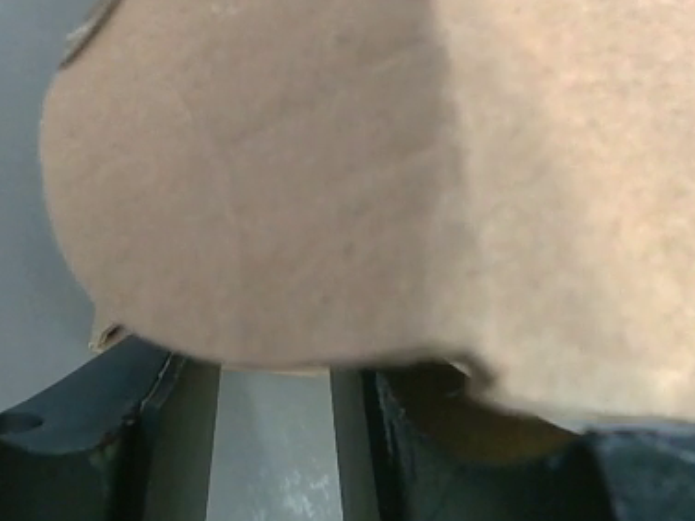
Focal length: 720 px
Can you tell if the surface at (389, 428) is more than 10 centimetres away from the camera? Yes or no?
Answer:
No
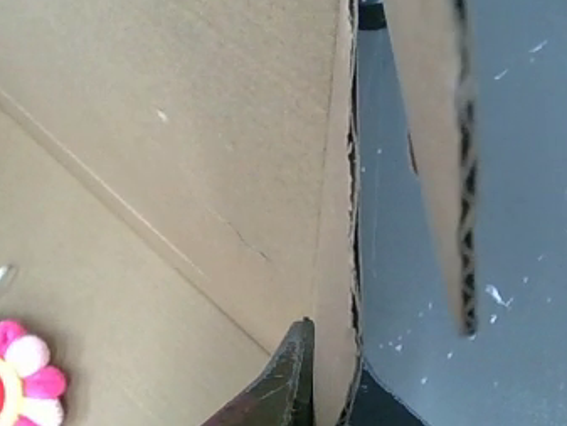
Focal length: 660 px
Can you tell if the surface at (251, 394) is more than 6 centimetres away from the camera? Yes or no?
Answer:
Yes
